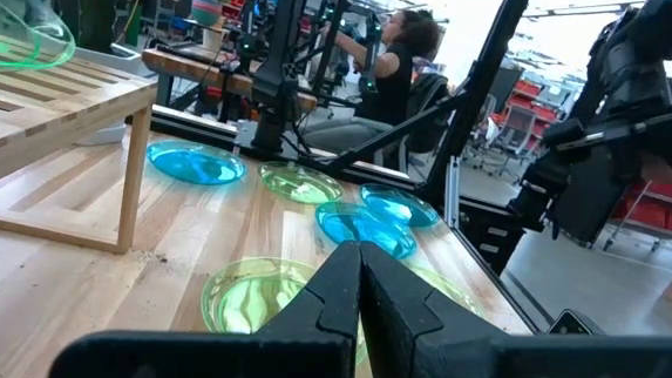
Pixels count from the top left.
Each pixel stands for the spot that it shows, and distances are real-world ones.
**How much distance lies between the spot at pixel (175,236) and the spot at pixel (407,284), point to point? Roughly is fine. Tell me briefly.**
Just about 16 in.

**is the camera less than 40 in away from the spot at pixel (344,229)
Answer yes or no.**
yes

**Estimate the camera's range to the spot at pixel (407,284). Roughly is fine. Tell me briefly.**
Estimated at 3 in.

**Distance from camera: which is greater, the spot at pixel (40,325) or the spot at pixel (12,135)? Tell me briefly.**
The spot at pixel (40,325) is more distant.

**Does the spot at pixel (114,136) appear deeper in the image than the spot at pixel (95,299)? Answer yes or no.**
yes

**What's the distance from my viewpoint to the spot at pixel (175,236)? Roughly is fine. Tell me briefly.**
The spot at pixel (175,236) sits about 16 in away.

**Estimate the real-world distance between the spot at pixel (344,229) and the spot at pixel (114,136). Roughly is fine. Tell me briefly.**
16 in

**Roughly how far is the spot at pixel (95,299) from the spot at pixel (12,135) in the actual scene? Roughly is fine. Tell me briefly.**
Close to 8 in.

